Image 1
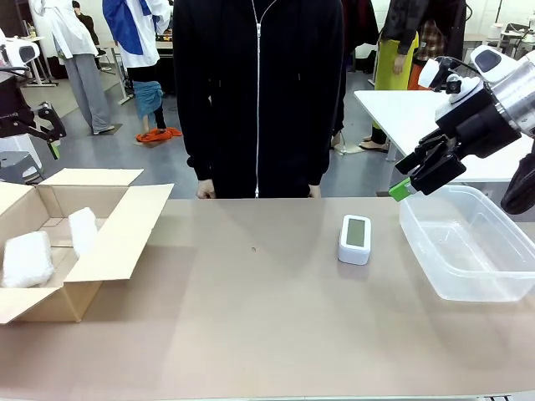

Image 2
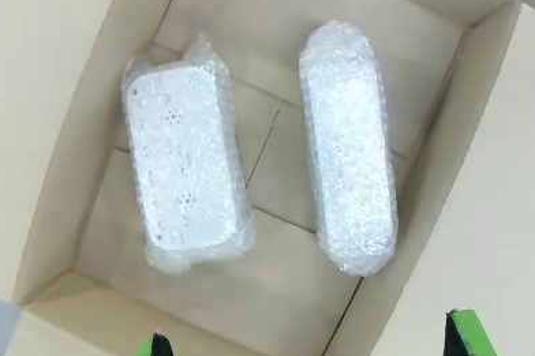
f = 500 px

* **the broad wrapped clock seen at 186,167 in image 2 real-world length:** 6.0in
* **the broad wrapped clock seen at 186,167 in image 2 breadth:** 3.2in
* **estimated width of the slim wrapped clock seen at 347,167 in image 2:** 2.2in
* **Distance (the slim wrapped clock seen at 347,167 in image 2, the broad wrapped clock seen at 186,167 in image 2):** 4.6in
